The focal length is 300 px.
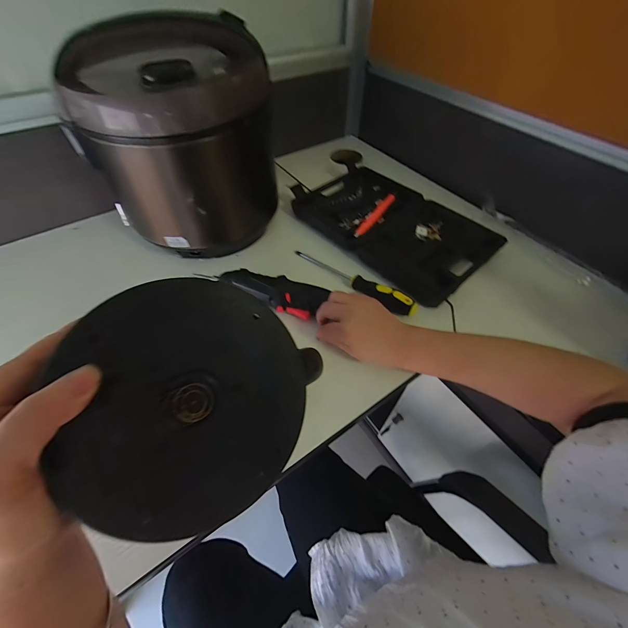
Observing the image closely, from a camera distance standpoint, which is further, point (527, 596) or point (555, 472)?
point (555, 472)

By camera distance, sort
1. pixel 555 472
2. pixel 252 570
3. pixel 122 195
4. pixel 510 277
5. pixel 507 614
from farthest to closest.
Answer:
pixel 252 570 → pixel 510 277 → pixel 122 195 → pixel 555 472 → pixel 507 614

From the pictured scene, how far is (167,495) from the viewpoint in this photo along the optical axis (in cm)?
16.8

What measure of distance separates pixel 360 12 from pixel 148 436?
861mm

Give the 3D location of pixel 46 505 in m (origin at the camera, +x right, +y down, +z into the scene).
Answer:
(-0.126, 0.090, 0.140)

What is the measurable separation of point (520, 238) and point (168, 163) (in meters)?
0.579

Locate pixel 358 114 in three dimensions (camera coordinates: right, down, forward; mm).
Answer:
(116, -515, 764)

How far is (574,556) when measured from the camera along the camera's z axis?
0.222 metres

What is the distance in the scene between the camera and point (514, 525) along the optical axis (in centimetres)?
38.8

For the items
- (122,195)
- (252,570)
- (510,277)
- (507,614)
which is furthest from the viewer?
(252,570)

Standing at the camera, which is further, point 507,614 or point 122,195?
point 122,195

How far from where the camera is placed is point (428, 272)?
0.454m

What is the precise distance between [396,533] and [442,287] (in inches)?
14.14

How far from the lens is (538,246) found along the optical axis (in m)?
0.520

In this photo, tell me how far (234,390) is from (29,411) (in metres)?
0.101

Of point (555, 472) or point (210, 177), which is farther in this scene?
point (210, 177)

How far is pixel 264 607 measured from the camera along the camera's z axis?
524 mm

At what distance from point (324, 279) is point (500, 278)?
29.7 cm

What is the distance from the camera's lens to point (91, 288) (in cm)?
62.5

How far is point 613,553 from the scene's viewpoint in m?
0.193

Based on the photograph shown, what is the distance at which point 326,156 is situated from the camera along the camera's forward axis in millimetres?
740

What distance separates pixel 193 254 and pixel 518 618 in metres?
0.550

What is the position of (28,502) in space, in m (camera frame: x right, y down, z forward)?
(-0.127, 0.084, 0.132)
